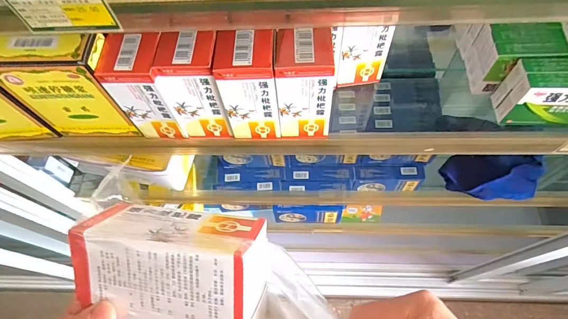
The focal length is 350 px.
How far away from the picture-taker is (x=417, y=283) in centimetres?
120.8

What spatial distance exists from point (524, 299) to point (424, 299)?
119.9 cm

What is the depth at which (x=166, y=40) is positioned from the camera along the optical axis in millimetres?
354

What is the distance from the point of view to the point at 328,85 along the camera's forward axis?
34.8 centimetres

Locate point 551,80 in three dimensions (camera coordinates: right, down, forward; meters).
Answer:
(0.279, -0.082, 0.365)

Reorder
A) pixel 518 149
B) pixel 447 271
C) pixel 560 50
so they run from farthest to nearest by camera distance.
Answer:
1. pixel 447 271
2. pixel 518 149
3. pixel 560 50

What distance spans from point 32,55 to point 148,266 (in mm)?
249

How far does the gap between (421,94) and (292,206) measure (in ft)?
1.134

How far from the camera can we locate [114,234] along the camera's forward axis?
9.31 inches

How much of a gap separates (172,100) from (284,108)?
12.2 cm

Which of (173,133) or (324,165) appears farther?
(324,165)

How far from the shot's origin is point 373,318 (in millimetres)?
226

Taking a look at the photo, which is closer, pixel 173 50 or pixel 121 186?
pixel 173 50

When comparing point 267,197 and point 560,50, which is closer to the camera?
point 560,50

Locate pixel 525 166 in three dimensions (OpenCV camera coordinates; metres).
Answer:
(0.382, 0.011, 0.555)

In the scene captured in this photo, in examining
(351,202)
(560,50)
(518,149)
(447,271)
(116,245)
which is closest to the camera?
(116,245)

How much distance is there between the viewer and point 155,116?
403mm

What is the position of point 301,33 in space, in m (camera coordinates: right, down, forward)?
(0.017, -0.123, 0.342)

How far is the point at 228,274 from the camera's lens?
0.222m

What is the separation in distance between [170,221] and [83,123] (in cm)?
25.2

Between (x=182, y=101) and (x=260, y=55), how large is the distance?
0.107m

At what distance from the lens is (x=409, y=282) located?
1217 millimetres

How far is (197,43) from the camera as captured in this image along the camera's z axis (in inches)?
13.69
